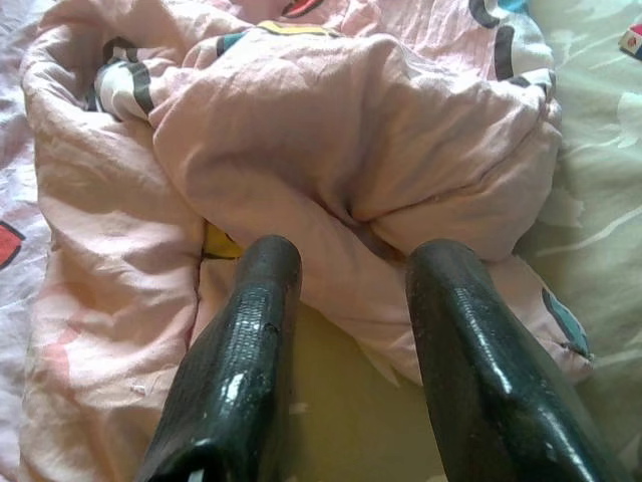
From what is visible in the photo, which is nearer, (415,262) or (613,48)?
(415,262)

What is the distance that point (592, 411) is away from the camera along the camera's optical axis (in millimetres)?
197

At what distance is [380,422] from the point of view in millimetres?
204

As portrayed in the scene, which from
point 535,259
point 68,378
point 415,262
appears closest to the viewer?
point 415,262

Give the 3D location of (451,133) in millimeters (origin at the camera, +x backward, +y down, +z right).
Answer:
(-180, -48, 58)

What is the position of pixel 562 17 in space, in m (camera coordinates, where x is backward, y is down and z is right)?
(-0.312, -0.176, 0.188)

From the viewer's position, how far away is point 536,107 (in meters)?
0.198

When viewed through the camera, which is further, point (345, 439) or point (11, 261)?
point (11, 261)

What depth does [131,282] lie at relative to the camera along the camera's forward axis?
19.7 cm

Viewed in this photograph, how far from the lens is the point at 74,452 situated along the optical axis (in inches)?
7.06

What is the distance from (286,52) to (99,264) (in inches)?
5.44

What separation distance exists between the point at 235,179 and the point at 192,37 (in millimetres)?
108

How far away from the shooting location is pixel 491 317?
66 mm

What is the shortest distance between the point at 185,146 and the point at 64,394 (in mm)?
128

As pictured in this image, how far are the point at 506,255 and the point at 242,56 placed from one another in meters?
0.159

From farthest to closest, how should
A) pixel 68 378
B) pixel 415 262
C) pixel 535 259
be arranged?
1. pixel 535 259
2. pixel 68 378
3. pixel 415 262

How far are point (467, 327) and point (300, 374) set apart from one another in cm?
16.3

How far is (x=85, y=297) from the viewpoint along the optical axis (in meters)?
0.210

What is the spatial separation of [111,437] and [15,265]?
0.189 meters

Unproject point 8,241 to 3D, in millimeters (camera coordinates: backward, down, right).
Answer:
(-300, 1, -239)

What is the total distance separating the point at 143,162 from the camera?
21.0cm

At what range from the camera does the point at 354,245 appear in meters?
0.201
